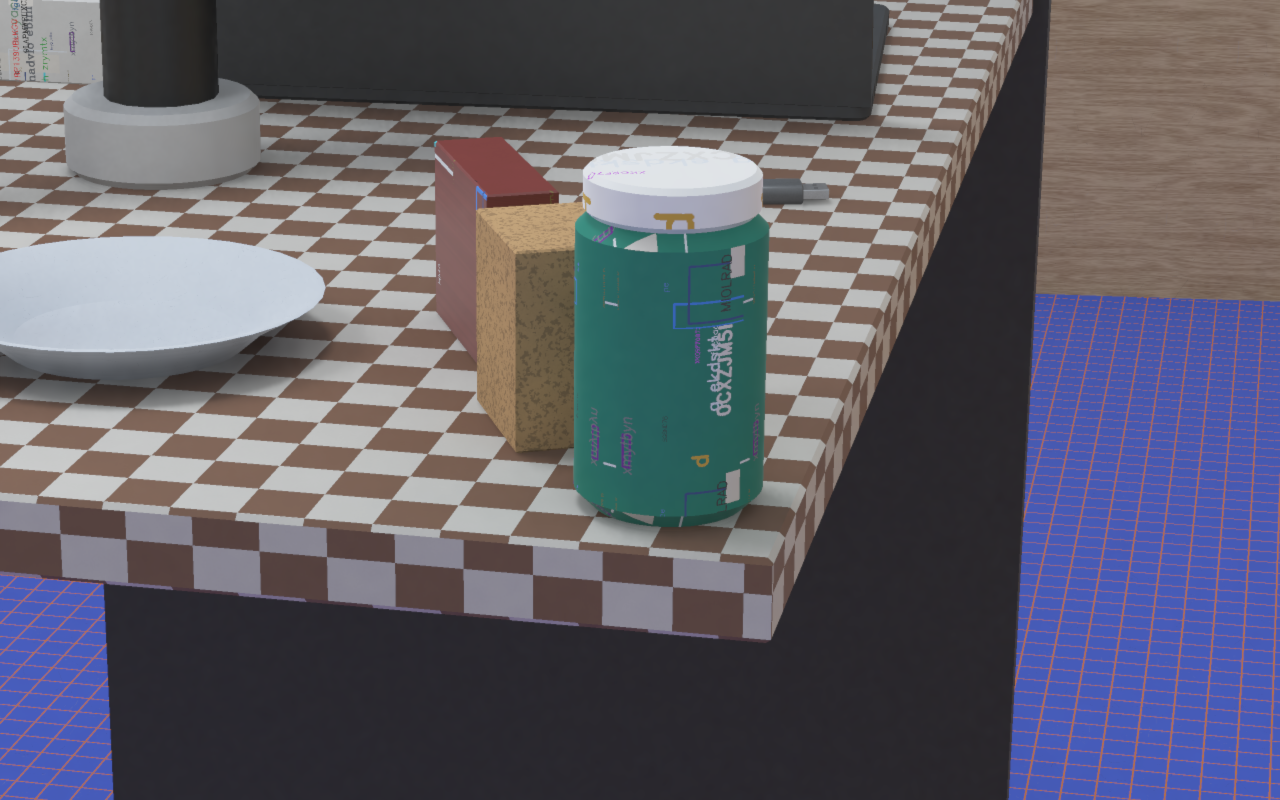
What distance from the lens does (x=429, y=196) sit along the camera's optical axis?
4.758 feet

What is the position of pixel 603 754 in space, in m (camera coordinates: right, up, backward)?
(-0.025, -0.246, -2.209)

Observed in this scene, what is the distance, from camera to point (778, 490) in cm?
109.1

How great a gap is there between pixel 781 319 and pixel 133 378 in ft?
0.858

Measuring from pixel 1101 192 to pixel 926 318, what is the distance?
2.468 m

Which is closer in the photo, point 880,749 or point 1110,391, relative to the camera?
point 880,749

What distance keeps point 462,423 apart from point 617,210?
0.157m

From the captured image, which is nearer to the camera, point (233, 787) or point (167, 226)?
point (167, 226)

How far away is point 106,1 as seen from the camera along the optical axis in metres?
1.453

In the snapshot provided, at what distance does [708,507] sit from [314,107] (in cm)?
61.7

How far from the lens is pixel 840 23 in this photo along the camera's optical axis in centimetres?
156.5

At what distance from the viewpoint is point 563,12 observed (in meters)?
1.579

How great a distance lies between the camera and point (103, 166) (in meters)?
1.454

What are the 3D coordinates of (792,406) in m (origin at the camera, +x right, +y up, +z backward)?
(0.056, -0.002, -1.176)

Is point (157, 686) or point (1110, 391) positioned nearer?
point (157, 686)

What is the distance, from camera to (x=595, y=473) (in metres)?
1.057

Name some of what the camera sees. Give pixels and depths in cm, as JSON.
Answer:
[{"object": "jar", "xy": [670, 335], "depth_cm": 102.9}]

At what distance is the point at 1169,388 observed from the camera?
413.4 cm
